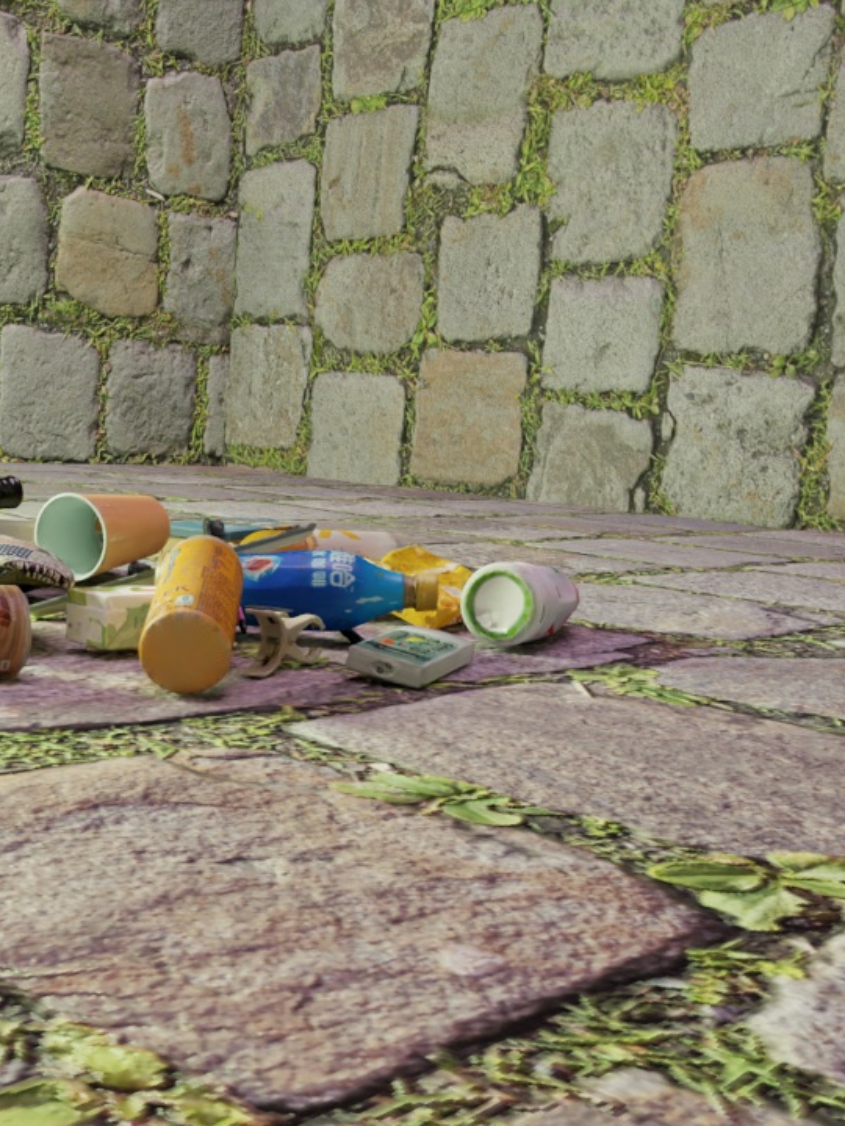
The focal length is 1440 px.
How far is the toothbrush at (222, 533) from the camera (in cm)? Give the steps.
Edges: (207, 516), (246, 631)
Physical size parallel to the image plane ≈ 9.0 cm
Size in the image = √((246 − 207)² + (631 − 516)²) = 121 px
Depth = focal length × physical size ÷ size in the image = 1440 × 9.0 ÷ 121 = 107.1 cm
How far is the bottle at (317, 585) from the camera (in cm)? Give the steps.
Edges: (241, 592), (418, 592)
Physical size parallel to the image plane ≈ 13.8 cm
Size in the image = 418 − 241 = 177 px
Depth = focal length × physical size ÷ size in the image = 1440 × 13.8 ÷ 177 = 112.3 cm
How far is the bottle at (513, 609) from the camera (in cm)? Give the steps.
Edges: (460, 604), (578, 604)
Physical size parallel to the image plane ≈ 10.0 cm
Size in the image = 578 − 460 = 118 px
Depth = focal length × physical size ÷ size in the image = 1440 × 10.0 ÷ 118 = 122.0 cm
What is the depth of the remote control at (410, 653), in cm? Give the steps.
Edges: (353, 644), (461, 667)
Physical size parallel to the image plane ≈ 7.9 cm
Size in the image = √((461 − 353)² + (667 − 644)²) = 110 px
Depth = focal length × physical size ÷ size in the image = 1440 × 7.9 ÷ 110 = 103.4 cm
